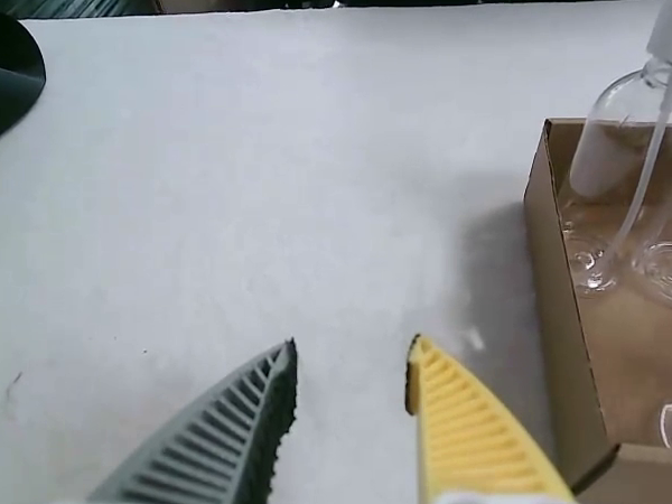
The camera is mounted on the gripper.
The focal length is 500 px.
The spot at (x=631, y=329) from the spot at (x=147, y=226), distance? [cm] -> Approximately 24.3 centimeters.
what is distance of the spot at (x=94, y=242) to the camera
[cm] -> The spot at (x=94, y=242) sits about 27.4 centimeters away.
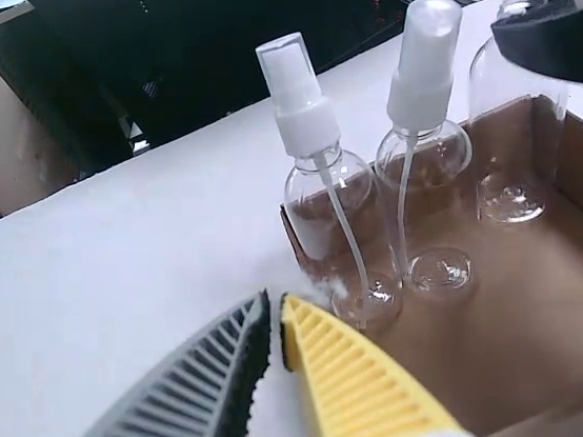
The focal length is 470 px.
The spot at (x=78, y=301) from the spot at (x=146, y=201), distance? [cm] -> Approximately 9.9 centimeters.
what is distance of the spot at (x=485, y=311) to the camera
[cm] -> The spot at (x=485, y=311) sits about 23.3 centimeters away.
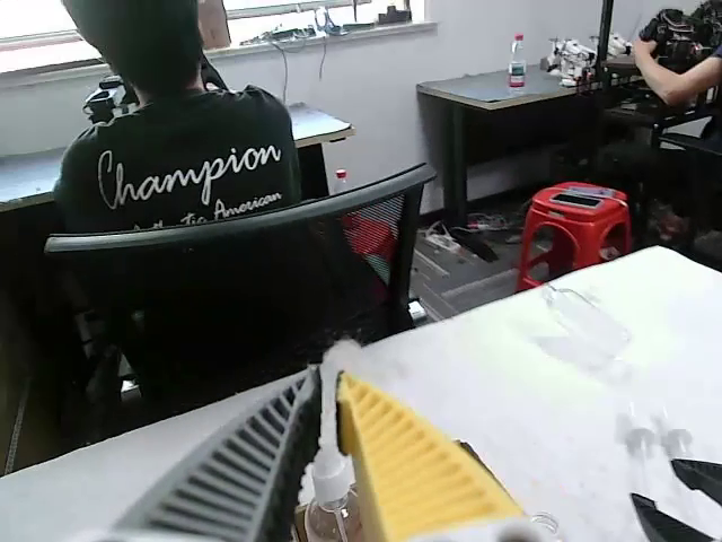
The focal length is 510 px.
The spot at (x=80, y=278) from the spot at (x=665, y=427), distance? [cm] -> Approximately 66.0 centimeters.
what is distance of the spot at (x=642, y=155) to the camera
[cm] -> The spot at (x=642, y=155) sits about 181.9 centimeters away.
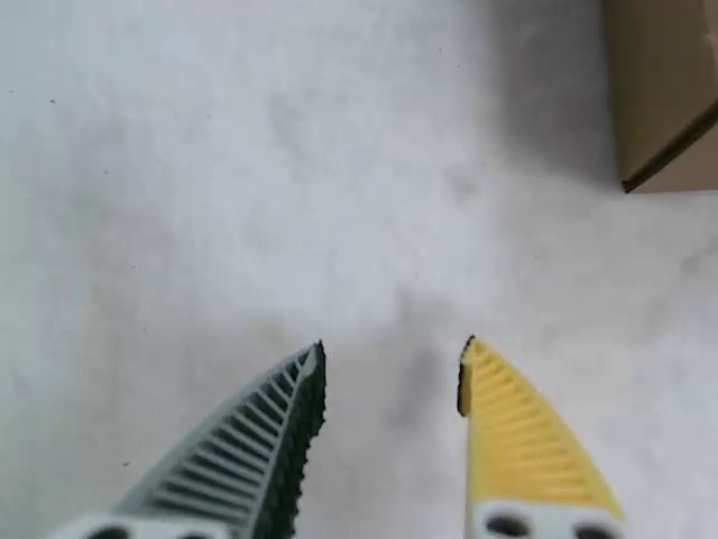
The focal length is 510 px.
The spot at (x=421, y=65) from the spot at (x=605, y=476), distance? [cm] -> Approximately 12.7 centimeters.
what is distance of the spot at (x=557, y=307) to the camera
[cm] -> The spot at (x=557, y=307) sits about 13.9 centimeters away.
